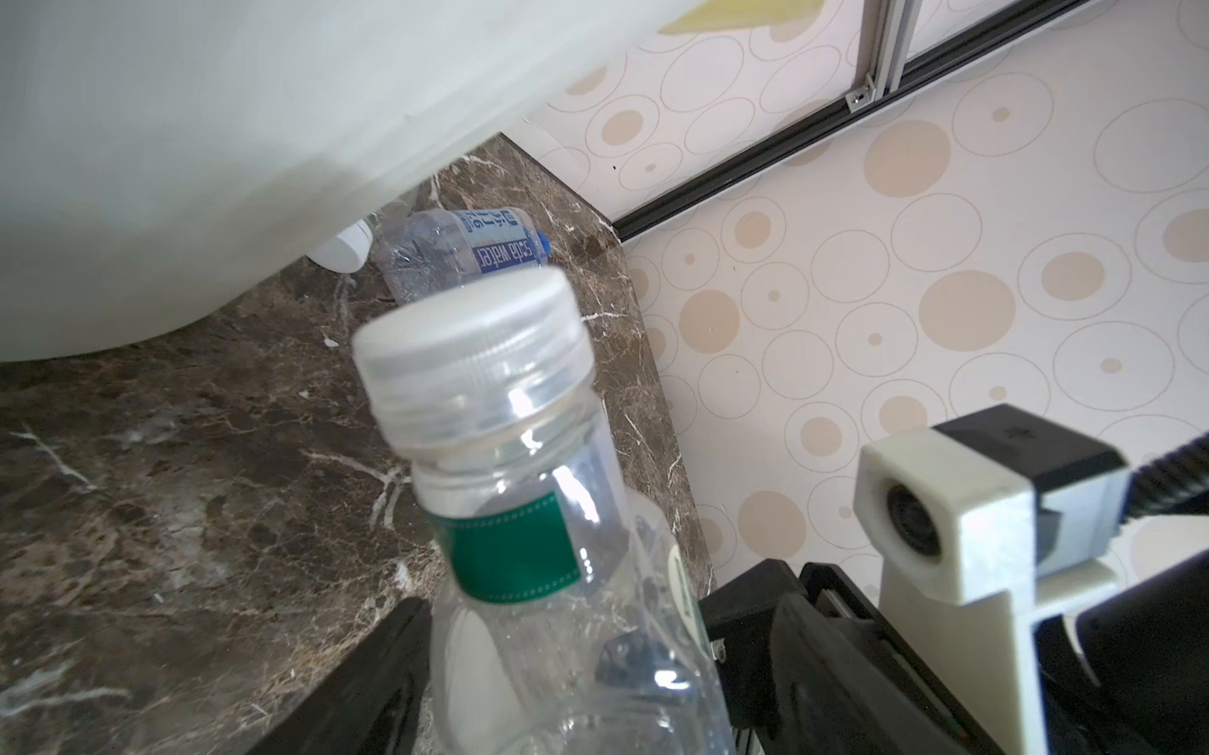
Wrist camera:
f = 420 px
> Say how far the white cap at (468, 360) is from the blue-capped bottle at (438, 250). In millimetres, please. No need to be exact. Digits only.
209
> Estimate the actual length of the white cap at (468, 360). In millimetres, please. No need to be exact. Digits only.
35
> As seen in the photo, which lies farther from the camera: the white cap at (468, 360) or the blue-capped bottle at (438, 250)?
blue-capped bottle
